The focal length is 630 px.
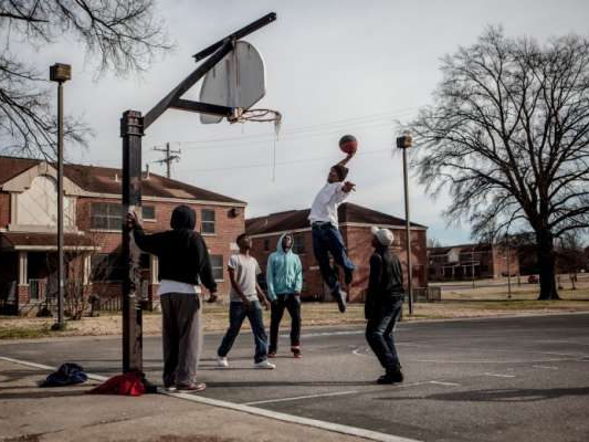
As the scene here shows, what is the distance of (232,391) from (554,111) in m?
40.3

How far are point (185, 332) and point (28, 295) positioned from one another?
89.8ft

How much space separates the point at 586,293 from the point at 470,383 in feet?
169

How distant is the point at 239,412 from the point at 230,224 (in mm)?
37604

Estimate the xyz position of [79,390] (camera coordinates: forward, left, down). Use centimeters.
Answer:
(789, 270, 212)

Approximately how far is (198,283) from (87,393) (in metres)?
1.86

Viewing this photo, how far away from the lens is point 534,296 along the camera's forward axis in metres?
51.6

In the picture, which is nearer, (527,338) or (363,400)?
(363,400)

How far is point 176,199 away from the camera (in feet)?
134

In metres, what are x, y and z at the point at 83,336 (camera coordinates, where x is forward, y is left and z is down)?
(18.12, 6.07, 3.32)

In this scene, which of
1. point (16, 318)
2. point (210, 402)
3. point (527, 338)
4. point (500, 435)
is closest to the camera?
point (500, 435)

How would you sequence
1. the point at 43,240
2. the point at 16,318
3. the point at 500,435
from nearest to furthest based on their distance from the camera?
the point at 500,435 → the point at 16,318 → the point at 43,240

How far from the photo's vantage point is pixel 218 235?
1691 inches

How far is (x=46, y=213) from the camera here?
35.5 metres

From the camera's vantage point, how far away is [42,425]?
5.87 metres

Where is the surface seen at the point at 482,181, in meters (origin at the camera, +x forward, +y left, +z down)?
(43.45, -12.89, -2.69)

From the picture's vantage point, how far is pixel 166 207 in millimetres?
40592

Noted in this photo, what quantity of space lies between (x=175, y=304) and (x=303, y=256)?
147ft

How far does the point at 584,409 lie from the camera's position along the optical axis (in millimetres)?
6289

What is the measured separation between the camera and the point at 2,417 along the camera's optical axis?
6305 millimetres

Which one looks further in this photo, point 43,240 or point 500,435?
point 43,240

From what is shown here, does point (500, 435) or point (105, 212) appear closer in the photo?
point (500, 435)

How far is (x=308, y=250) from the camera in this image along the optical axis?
172 feet
